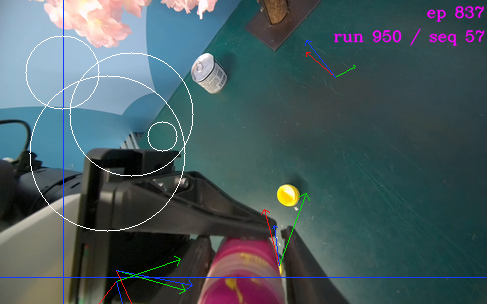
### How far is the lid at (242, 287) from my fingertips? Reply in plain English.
That's about 1.0 in.

